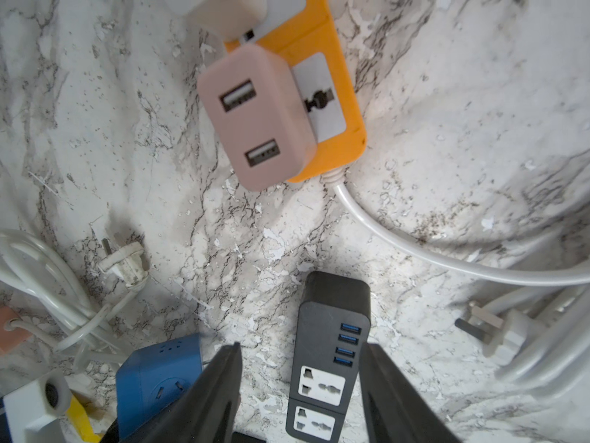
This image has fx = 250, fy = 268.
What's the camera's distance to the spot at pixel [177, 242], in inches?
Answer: 8.3 inches.
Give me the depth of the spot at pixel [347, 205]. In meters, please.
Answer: 0.154 meters.
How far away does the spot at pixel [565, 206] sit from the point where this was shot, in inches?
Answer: 5.4 inches.
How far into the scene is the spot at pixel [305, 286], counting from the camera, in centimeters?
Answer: 18.3 centimeters.
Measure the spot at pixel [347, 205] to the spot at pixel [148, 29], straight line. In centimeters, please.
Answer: 15.8 centimeters.
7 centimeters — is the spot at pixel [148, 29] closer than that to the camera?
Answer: No.
